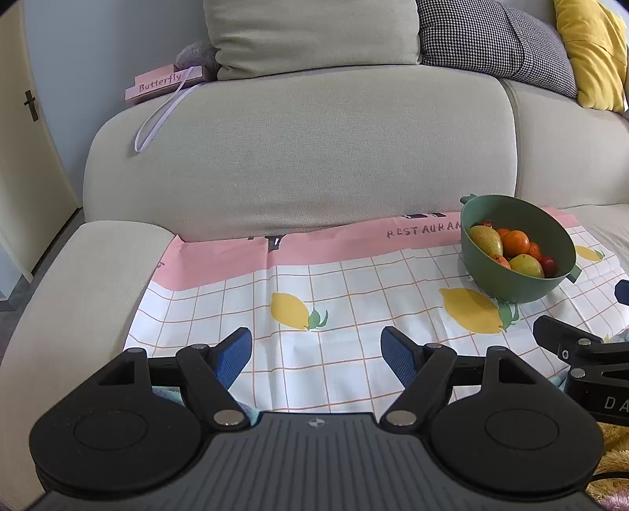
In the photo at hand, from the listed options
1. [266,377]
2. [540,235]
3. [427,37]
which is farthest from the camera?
[427,37]

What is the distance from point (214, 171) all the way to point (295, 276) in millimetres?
252

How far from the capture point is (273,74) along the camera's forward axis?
1.549 feet

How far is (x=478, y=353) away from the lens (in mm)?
314

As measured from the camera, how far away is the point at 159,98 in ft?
1.571

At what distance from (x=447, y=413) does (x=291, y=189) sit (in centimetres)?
49.5

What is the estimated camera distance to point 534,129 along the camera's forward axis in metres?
0.489

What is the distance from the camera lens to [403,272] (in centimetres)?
42.0

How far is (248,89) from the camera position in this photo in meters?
0.464

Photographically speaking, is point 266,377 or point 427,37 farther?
point 427,37

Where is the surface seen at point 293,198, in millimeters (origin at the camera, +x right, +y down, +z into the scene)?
(-43, -116, 524)

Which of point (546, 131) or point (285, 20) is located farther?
point (546, 131)

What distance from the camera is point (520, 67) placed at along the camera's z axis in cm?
44.0

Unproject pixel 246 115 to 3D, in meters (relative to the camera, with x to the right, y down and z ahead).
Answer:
(-0.127, -0.262, 0.469)

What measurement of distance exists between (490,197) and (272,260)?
0.372 m

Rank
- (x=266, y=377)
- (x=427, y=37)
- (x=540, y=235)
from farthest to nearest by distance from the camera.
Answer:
(x=427, y=37) → (x=540, y=235) → (x=266, y=377)

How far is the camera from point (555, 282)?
28.6cm

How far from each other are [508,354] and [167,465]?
0.338ft

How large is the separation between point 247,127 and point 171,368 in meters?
0.484

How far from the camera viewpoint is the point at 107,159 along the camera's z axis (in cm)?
47.2

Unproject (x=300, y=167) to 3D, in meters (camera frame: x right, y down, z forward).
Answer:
(-0.031, -0.168, 0.503)

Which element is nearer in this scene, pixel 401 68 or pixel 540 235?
pixel 540 235

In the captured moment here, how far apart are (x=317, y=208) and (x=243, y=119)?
0.217 metres
